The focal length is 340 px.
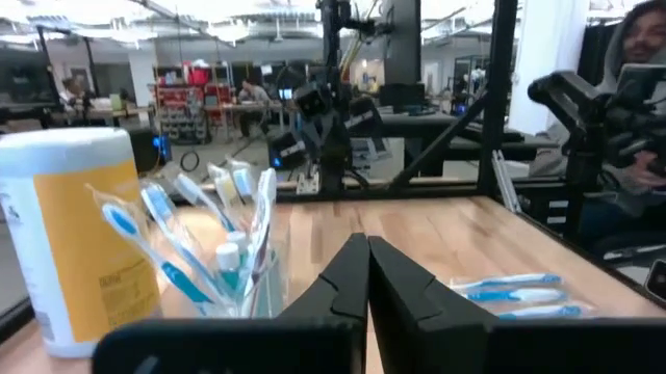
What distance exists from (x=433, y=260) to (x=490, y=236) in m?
0.15

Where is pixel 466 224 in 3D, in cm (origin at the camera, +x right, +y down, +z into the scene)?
(26.4, 7.0, 67.9)

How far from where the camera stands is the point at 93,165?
31.6cm

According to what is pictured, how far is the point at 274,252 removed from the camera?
0.38 meters

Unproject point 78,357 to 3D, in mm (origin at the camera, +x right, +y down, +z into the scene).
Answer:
(-268, 175, 347)

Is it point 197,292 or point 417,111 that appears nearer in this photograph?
point 197,292

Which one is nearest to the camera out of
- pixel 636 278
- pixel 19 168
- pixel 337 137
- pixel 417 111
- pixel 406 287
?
pixel 406 287

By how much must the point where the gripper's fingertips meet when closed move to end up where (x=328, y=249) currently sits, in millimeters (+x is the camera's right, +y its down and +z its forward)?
(-24, 85, 479)

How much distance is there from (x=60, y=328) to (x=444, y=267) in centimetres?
48.2

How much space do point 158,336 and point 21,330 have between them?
53.0 centimetres

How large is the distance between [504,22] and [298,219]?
582 millimetres

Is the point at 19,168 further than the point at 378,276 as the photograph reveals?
Yes

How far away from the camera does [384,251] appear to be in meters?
0.09

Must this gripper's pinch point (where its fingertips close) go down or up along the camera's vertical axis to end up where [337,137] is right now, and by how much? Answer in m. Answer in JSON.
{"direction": "up", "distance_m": 0.117}

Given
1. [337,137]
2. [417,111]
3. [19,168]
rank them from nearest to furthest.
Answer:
1. [19,168]
2. [337,137]
3. [417,111]

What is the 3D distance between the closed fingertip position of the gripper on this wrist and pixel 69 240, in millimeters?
337

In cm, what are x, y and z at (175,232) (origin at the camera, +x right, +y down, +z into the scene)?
(-16.1, 4.2, 33.7)

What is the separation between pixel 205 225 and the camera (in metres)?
0.71

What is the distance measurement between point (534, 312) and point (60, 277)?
51.5cm

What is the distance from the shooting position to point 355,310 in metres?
0.06

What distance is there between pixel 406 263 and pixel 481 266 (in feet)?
1.61

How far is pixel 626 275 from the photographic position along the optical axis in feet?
1.52

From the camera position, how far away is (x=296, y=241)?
0.63m

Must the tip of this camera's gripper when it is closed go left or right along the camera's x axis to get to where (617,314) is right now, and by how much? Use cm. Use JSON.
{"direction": "right", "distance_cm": 32.6}

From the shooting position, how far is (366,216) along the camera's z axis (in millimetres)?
740

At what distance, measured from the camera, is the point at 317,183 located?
0.83m

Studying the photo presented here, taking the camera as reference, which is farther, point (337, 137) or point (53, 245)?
point (337, 137)
